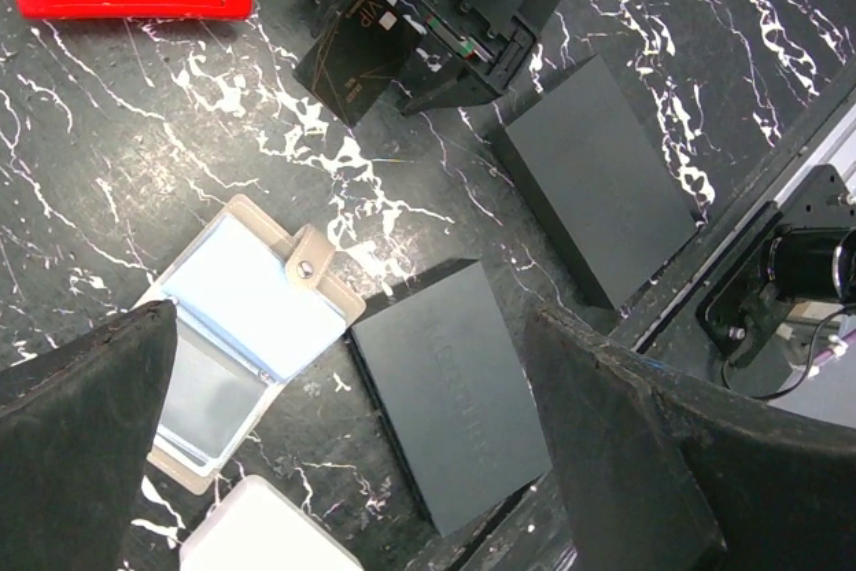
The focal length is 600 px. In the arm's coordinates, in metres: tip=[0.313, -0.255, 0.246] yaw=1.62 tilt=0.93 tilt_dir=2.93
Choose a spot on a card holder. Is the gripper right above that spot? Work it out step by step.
Card holder: at (268, 309)
Where the gripper would land: (236, 280)
Error right in the picture ≈ 0.019 m
Error up in the picture ≈ -0.018 m
Picture right, in the arm's axes = (cos(yaw), sin(yaw)) = (cos(1.62), sin(1.62)) = (-0.049, 0.999)
Picture up, in the arm's axes = (-sin(yaw), cos(yaw)) = (-0.999, -0.049)
Move = error right × picture right + error up × picture up = 0.019 × (-0.049, 0.999) + (-0.018) × (-0.999, -0.049) = (0.017, 0.020) m
Target = tip + move = (0.313, -0.255) + (0.017, 0.020) = (0.330, -0.235) m
Distance to move = √(0.017² + 0.020²) = 0.026 m
Lined up (within 0.02 m)? 0.026 ≥ 0.02, so no
